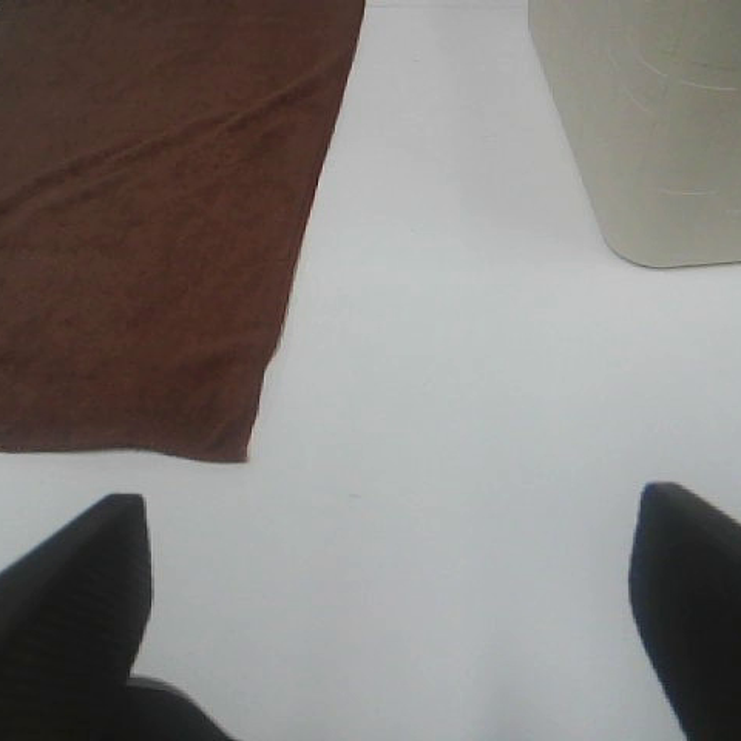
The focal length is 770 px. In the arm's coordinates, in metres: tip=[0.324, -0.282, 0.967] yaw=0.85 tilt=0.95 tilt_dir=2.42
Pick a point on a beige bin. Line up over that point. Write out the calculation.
Beige bin: at (710, 124)
Going straight down, the gripper lands: below the image
Offset right in the image: about 0.158 m
Offset up in the image: about 0.248 m
Image right, in the arm's axes = (cos(yaw), sin(yaw)) = (cos(0.85), sin(0.85)) = (0.660, 0.751)
Image up, in the arm's axes = (-sin(yaw), cos(yaw)) = (-0.751, 0.660)
Move = offset right * image right + offset up * image up = 0.158 * (0.660, 0.751) + 0.248 * (-0.751, 0.660) = (-0.082, 0.282) m
Goal = tip + move = (0.324, -0.282) + (-0.082, 0.282) = (0.242, 0.000) m
Length of the move = sqrt((-0.082)^2 + 0.282^2) = 0.294 m
Lined up before the move (within 0.02 m)? 0.294 >= 0.02, so no
